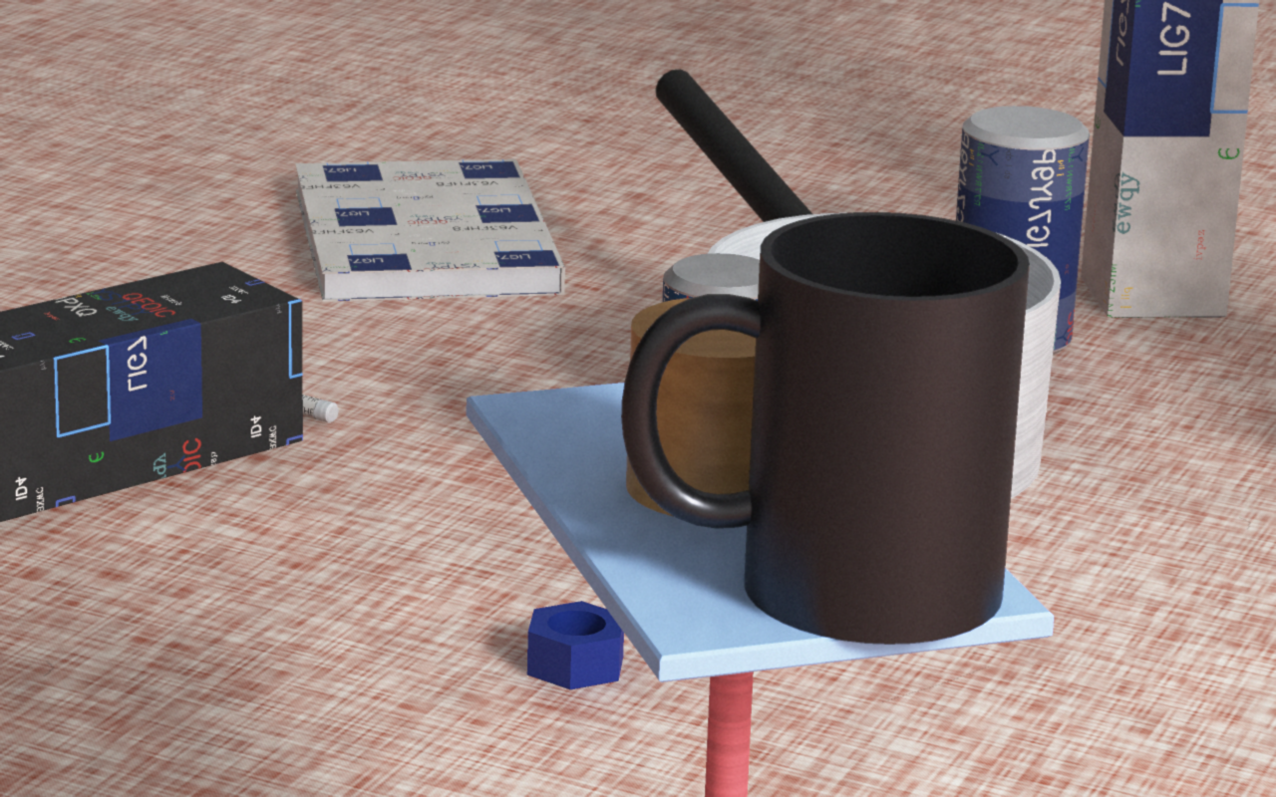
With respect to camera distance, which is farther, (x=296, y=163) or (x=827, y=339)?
(x=296, y=163)

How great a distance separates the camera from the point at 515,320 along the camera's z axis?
5.903ft

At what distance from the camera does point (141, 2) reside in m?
2.377

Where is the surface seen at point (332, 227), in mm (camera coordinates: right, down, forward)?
(-171, -96, 1880)

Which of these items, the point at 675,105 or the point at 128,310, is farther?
the point at 675,105

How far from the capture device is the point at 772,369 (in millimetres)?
915

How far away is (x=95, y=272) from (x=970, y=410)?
1.023 metres

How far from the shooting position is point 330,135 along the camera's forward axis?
6.879 ft

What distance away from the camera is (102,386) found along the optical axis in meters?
1.544

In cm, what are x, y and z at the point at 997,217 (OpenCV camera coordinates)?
(18.6, -9.4, 173.8)

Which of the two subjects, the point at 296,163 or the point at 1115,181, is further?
the point at 296,163

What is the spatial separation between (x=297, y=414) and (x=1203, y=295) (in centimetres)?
52.1

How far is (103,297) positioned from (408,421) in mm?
165

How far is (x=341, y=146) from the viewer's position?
2076 millimetres

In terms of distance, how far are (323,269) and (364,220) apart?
86 millimetres

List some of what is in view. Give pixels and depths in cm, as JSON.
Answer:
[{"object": "mug", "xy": [862, 423], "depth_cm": 90.1}]

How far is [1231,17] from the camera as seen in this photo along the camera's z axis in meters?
1.775

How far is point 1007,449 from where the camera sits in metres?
0.924
